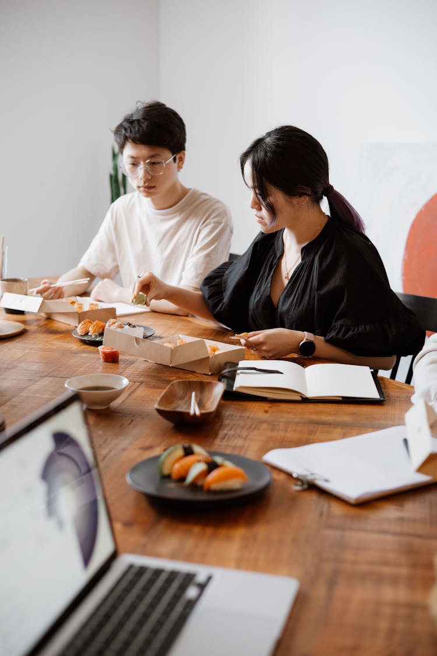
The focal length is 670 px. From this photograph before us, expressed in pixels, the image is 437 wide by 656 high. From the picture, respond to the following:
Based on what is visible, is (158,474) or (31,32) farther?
(31,32)

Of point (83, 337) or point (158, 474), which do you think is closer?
point (158, 474)

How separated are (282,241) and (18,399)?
1235mm

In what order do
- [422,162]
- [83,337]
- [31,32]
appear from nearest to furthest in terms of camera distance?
[83,337], [422,162], [31,32]

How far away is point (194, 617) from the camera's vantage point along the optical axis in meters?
0.75

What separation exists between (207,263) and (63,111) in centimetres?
223

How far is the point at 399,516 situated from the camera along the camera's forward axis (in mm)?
1051

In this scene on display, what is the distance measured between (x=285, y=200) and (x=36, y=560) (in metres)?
1.65

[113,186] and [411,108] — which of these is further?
[113,186]

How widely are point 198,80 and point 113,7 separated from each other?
765mm

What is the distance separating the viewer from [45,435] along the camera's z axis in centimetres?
79

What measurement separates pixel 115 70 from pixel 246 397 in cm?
378

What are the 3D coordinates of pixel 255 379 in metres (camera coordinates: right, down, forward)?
(0.09, 0.13, 1.63)

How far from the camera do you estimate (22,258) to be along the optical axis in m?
4.48

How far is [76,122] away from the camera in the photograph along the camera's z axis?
4.56 metres

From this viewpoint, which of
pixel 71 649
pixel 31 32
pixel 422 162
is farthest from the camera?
pixel 31 32

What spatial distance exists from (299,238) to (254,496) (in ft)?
4.55

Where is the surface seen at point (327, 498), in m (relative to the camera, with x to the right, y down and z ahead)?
(0.18, 0.28, 1.10)

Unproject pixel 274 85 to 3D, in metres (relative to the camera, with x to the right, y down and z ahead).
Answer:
(0.35, -1.52, 4.17)

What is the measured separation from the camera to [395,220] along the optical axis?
3467 millimetres

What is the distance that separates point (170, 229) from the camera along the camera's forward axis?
3.05 m

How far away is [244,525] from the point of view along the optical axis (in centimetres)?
100

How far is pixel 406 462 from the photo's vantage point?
1215 millimetres
